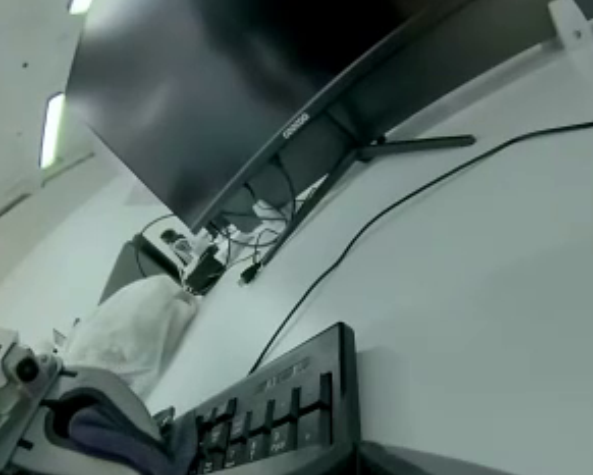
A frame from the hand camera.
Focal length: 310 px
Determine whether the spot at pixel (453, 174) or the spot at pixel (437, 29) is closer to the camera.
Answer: spot at pixel (453, 174)
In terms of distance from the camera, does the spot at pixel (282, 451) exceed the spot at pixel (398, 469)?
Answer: Yes
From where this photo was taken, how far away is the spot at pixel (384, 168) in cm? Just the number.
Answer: 37.7
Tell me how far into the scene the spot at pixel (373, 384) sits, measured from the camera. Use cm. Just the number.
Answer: 13.4
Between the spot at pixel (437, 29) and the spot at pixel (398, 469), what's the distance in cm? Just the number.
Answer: 44.1
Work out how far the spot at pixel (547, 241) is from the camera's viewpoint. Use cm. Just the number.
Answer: 11.4
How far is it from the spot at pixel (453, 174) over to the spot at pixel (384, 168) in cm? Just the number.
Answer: 14.9
